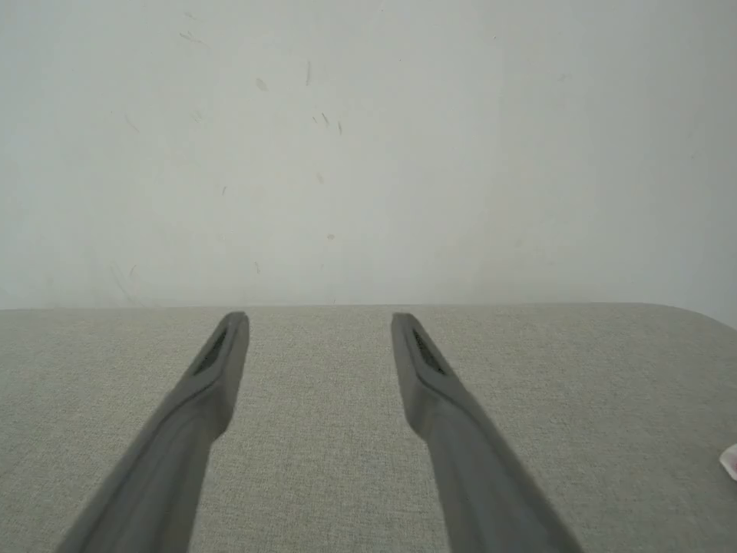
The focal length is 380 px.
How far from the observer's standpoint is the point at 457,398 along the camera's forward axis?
3.15 inches

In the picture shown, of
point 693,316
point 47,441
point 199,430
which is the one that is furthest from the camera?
point 693,316

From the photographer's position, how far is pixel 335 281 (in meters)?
0.610

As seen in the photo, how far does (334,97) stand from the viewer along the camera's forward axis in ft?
1.663

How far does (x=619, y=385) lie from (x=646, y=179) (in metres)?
0.340

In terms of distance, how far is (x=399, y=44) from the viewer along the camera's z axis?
48.2 centimetres

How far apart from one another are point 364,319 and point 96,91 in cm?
50.2

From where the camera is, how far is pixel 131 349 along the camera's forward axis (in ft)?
1.195

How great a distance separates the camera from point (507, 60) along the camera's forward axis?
0.484m

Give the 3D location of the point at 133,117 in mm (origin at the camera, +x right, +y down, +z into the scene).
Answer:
(-338, -230, 527)

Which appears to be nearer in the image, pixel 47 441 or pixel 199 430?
pixel 199 430

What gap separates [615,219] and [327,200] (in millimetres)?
389

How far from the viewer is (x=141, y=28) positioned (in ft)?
1.580

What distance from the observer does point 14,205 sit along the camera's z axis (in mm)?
594

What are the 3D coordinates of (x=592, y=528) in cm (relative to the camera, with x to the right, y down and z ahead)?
(11.8, 13.2, 20.0)

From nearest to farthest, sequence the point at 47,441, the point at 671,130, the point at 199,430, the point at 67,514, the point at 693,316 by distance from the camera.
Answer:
1. the point at 199,430
2. the point at 67,514
3. the point at 47,441
4. the point at 693,316
5. the point at 671,130

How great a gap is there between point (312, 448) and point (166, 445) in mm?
194

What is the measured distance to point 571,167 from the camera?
527 millimetres

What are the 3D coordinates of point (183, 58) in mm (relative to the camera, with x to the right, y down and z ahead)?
(-244, -288, 494)

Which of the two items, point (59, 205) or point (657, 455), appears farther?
point (59, 205)

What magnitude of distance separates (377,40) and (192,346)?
16.43 inches

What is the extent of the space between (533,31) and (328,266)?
1.261 ft
